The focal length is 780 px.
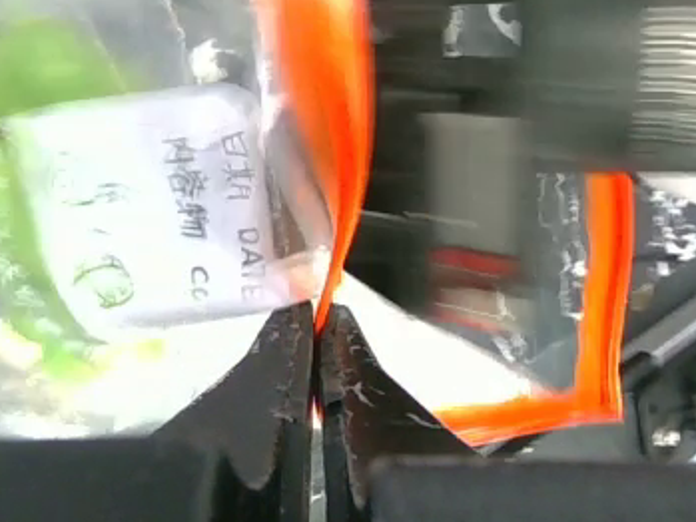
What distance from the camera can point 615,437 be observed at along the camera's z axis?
48.3cm

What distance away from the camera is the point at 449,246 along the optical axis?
14.3 cm

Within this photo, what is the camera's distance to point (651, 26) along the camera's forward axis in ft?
0.373

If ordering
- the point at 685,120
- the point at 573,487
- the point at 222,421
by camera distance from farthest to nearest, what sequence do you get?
the point at 685,120
the point at 222,421
the point at 573,487

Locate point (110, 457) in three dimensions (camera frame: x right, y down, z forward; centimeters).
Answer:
(-1.1, 0.9, 3.6)

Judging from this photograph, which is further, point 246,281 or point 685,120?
point 246,281

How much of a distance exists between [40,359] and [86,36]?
0.369ft

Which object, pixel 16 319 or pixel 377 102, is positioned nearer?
pixel 377 102

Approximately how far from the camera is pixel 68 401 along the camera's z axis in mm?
275

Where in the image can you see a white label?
[162,202]

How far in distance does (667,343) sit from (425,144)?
42.5cm

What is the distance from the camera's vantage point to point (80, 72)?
10.22 inches

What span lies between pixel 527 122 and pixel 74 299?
189 millimetres

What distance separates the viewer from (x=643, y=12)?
0.114 meters

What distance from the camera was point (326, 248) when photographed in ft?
0.501

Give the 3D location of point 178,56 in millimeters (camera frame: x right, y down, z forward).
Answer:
(-62, -75, 281)

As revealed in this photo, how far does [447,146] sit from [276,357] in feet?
0.167

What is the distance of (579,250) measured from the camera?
0.450m
